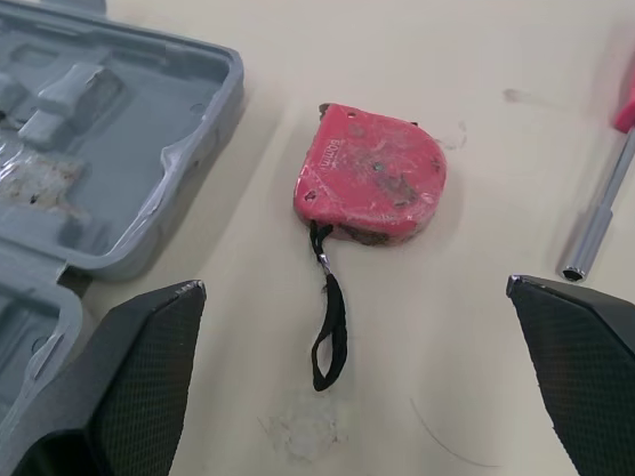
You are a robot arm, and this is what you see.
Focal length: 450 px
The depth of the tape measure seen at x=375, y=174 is 183 millimeters.
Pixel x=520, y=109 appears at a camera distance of 225 millimeters.
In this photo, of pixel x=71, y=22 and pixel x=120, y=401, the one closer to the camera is pixel x=120, y=401.
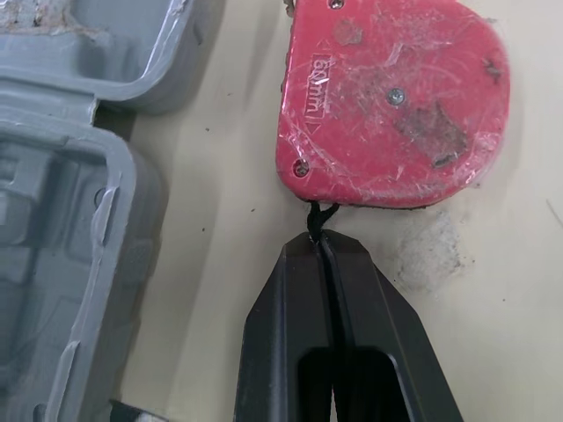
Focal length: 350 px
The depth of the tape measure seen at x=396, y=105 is 86 millimeters.
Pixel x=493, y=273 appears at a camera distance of 95 millimeters.
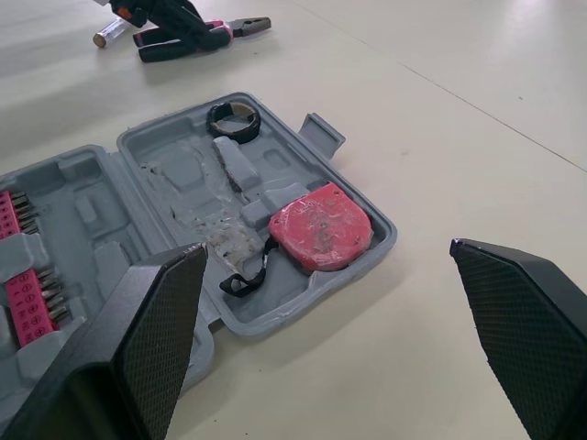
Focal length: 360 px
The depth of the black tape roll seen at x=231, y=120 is 312 millimeters.
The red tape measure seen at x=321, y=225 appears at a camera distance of 226 millimeters.
